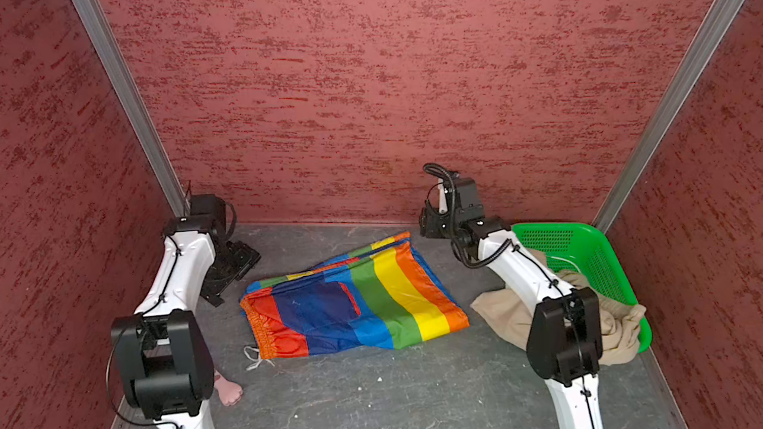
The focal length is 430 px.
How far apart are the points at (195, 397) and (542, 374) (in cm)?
49.4
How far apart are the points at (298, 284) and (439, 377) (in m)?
0.395
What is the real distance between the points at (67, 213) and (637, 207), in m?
1.289
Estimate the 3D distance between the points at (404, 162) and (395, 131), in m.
0.094
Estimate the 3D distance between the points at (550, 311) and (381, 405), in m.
0.447
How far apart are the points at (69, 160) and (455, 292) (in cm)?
87.3
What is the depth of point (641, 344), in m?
0.879
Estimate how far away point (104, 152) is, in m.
0.889
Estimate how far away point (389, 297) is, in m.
1.059
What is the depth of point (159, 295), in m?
0.552
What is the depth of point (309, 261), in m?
1.160
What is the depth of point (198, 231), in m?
0.665
